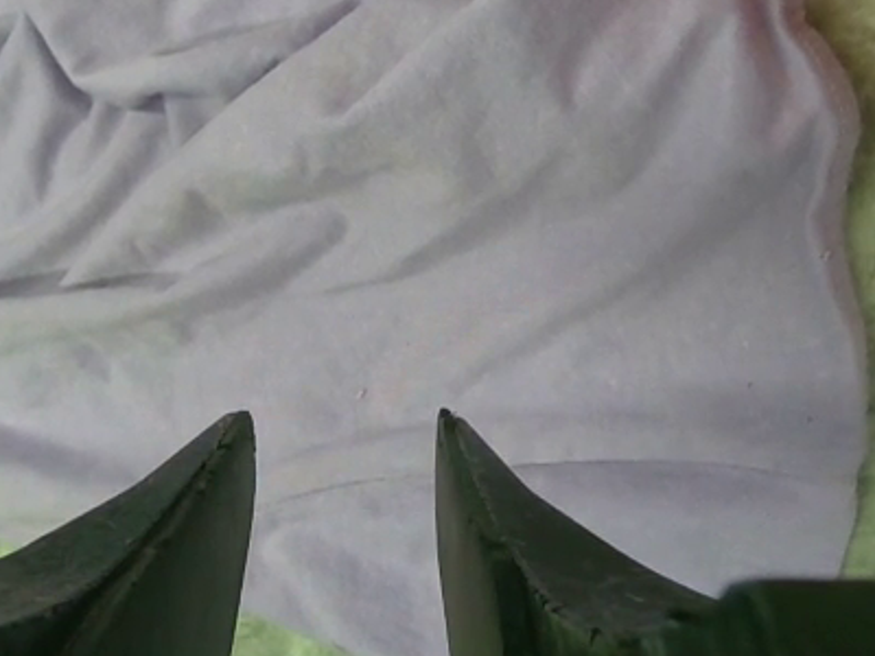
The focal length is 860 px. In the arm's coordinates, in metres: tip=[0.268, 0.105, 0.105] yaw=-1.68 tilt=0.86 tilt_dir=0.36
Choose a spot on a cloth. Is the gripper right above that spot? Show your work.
Cloth: at (342, 123)
Going straight down, the gripper lands at: (520, 357)
Gap right in the image ≈ -0.027 m
Gap up in the image ≈ 0.058 m
Image right, in the arm's axes = (cos(yaw), sin(yaw)) = (cos(-1.68), sin(-1.68)) = (-0.109, -0.994)
Image up, in the arm's axes = (-sin(yaw), cos(yaw)) = (0.994, -0.109)
Move = gap right × image right + gap up × image up = -0.027 × (-0.109, -0.994) + 0.058 × (0.994, -0.109) = (0.061, 0.021) m
Target = tip + move = (0.268, 0.105) + (0.061, 0.021) = (0.329, 0.126) m
Distance to move = √(0.061² + 0.021²) = 0.065 m
Lined up (within 0.02 m)? 0.065 ≥ 0.02, so no
